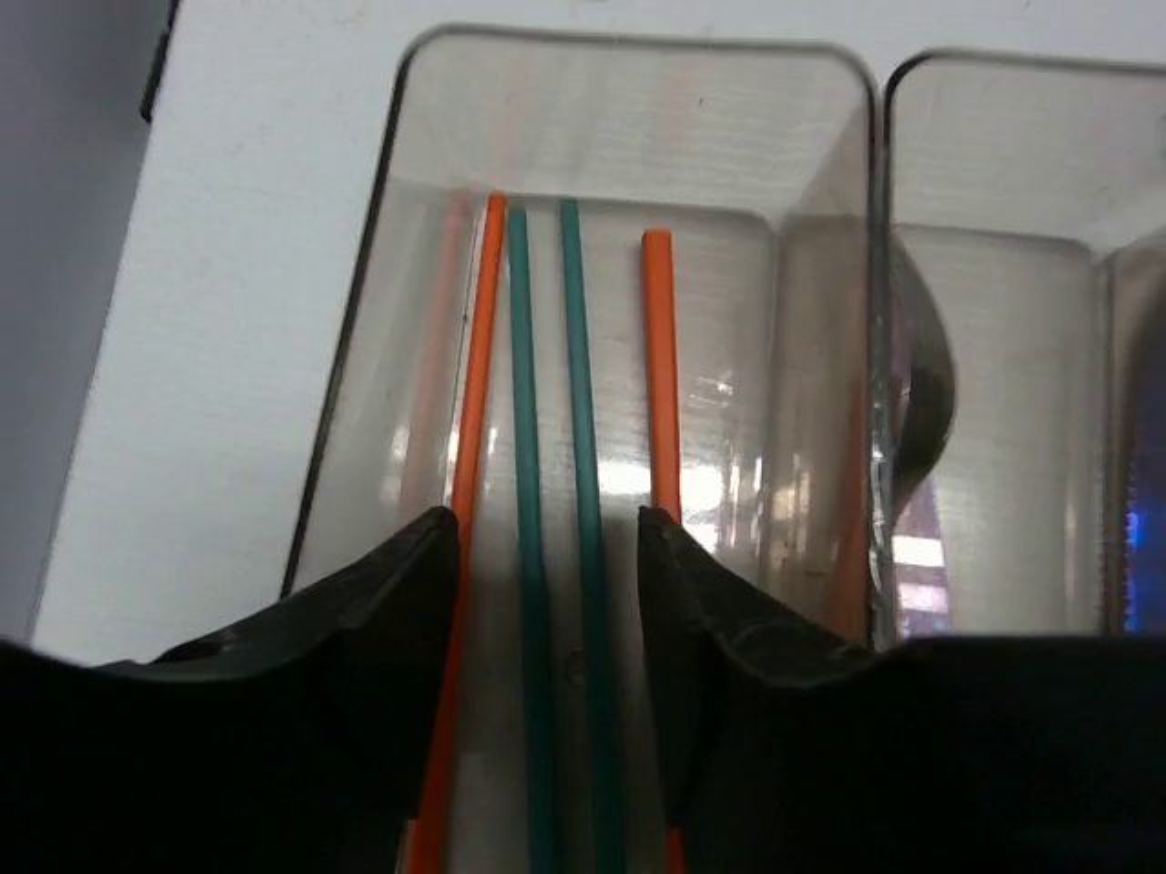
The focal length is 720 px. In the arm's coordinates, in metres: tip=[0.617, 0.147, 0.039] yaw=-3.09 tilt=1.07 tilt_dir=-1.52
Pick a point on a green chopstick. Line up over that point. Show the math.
Green chopstick: pixel (593, 572)
Where the gripper would land: (546, 528)
Error right in the image ≈ 0.011 m
Error up in the image ≈ -0.010 m
Image right, in the arm's axes = (cos(yaw), sin(yaw)) = (cos(-3.09), sin(-3.09)) = (-0.999, -0.052)
Image up, in the arm's axes = (-sin(yaw), cos(yaw)) = (0.052, -0.999)
Move = error right * image right + error up * image up = 0.011 * (-0.999, -0.052) + (-0.010) * (0.052, -0.999) = (-0.012, 0.009) m
Target = tip + move = (0.617, 0.147) + (-0.012, 0.009) = (0.605, 0.156) m
Length of the move = sqrt((-0.012)^2 + 0.009^2) = 0.015 m
Lined up before the move (within 0.02 m)? 0.015 < 0.02, so yes
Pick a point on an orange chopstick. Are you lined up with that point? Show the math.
Orange chopstick: pixel (430, 829)
Where the gripper would land: (546, 528)
Error right in the image ≈ -0.024 m
Error up in the image ≈ -0.065 m
Image right, in the arm's axes = (cos(yaw), sin(yaw)) = (cos(-3.09), sin(-3.09)) = (-0.999, -0.052)
Image up, in the arm's axes = (-sin(yaw), cos(yaw)) = (0.052, -0.999)
Move = error right * image right + error up * image up = -0.024 * (-0.999, -0.052) + (-0.065) * (0.052, -0.999) = (0.021, 0.066) m
Target = tip + move = (0.617, 0.147) + (0.021, 0.066) = (0.638, 0.213) m
Length of the move = sqrt(0.021^2 + 0.066^2) = 0.069 m
Lined up (within 0.02 m)? 0.069 >= 0.02, so no
